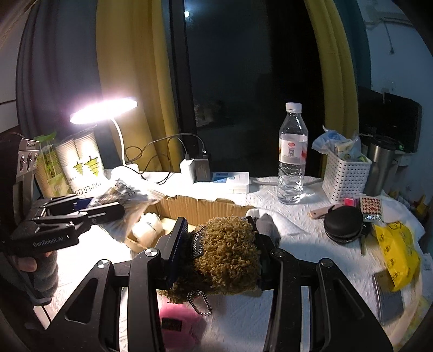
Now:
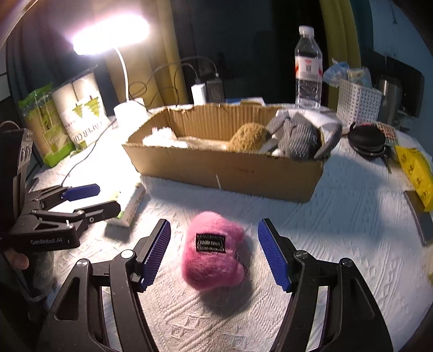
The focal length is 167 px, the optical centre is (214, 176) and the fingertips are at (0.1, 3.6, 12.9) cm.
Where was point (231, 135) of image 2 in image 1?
[208, 223]
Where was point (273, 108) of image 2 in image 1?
[245, 208]
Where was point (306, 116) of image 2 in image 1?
[273, 218]
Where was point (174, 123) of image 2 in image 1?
[161, 205]
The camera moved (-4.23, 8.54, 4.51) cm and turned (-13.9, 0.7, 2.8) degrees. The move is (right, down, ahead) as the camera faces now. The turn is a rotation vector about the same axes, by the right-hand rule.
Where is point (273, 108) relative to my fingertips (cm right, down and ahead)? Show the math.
Match in image 1: (245, 208)
Lens distortion: too large to triangulate
Depth by eye ≈ 22.8 cm
Right of the camera ≈ 9.1 cm
Down from the camera ≈ -10.3 cm
Offset = (right, down, depth) - fingertips = (9.1, -10.3, 22.8) - (0.1, 3.6, 12.9) = (9.0, -13.9, 9.9) cm
If I closed now, would that point be between the fingertips? no
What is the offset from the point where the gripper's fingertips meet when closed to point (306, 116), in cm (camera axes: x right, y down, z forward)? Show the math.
Match in image 1: (273, 218)
Lens distortion: too large to triangulate
Depth by eye ≈ 19.3 cm
Right of the camera ≈ 12.6 cm
Down from the camera ≈ -8.3 cm
Offset = (right, down, depth) - fingertips = (12.6, -8.3, 19.3) - (0.1, 3.6, 12.9) = (12.5, -11.9, 6.4) cm
If I closed now, would that point be between the fingertips? no
